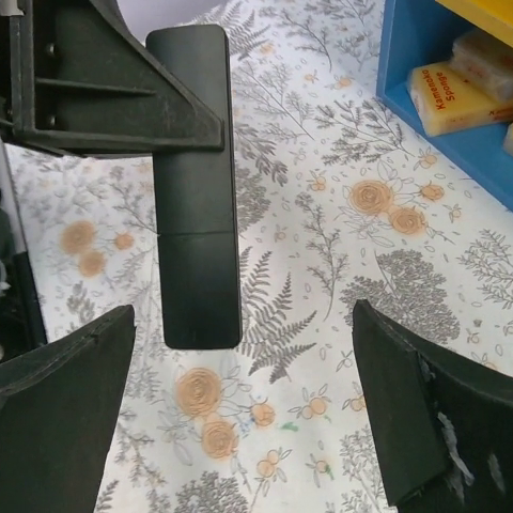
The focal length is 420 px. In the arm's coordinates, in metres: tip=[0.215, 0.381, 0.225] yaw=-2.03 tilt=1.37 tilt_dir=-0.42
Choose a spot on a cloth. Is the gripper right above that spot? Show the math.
Cloth: pixel (355, 213)
Going straight down, the gripper lands at: (294, 409)
Error right in the image: about 0.066 m
Error up in the image: about 0.172 m
Image right, in the arm's axes = (cos(yaw), sin(yaw)) = (cos(-2.03), sin(-2.03)) = (-0.443, -0.896)
Image up, in the arm's axes = (-sin(yaw), cos(yaw)) = (0.896, -0.443)
Move = error right * image right + error up * image up = 0.066 * (-0.443, -0.896) + 0.172 * (0.896, -0.443) = (0.125, -0.135) m
New position = tip + move = (0.215, 0.381) + (0.125, -0.135) = (0.340, 0.246) m
Distance to move = sqrt(0.125^2 + (-0.135)^2) = 0.184 m
Lined up (within 0.02 m)? 0.184 >= 0.02, so no
